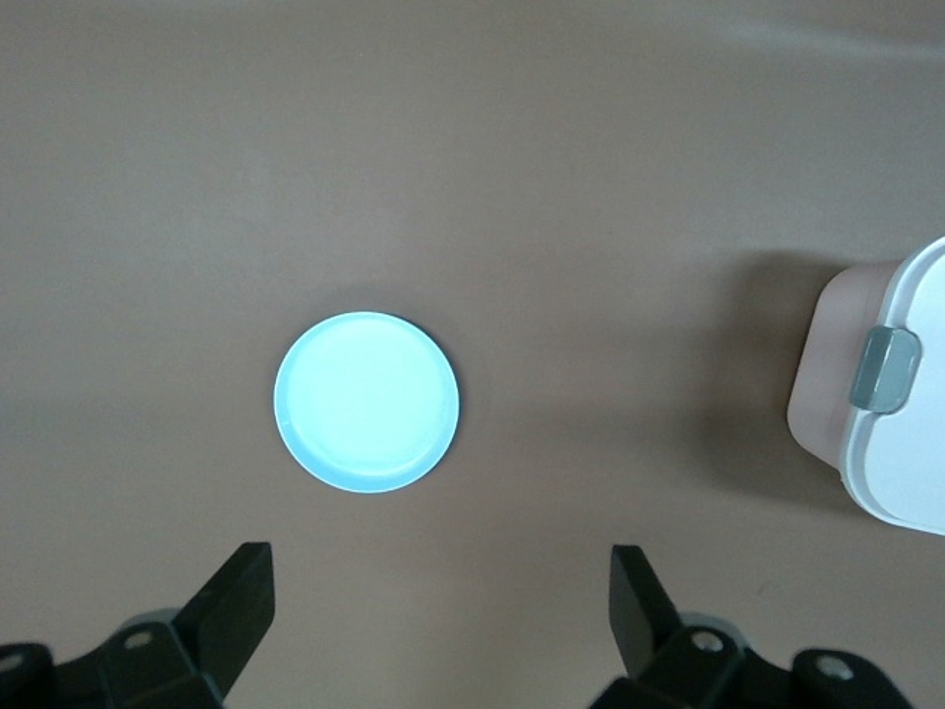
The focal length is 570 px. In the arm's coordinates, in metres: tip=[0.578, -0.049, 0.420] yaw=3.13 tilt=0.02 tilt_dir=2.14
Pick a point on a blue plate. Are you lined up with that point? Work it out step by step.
Blue plate: at (365, 384)
Going straight down, the gripper lands at: (462, 377)
Offset right in the image ≈ -0.100 m
Offset up in the image ≈ -0.005 m
Image right, in the arm's axes = (cos(yaw), sin(yaw)) = (cos(3.13), sin(3.13)) = (-1.000, 0.012)
Image up, in the arm's axes = (-sin(yaw), cos(yaw)) = (-0.012, -1.000)
Move = offset right · image right + offset up · image up = -0.100 · (-1.000, 0.012) + (-0.005) · (-0.012, -1.000) = (0.100, 0.004) m
New position = tip + move = (0.578, -0.049) + (0.100, 0.004) = (0.678, -0.045) m
Length of the move = √(0.100² + 0.004²) = 0.100 m
Lined up (within 0.02 m)? 0.100 ≥ 0.02, so no
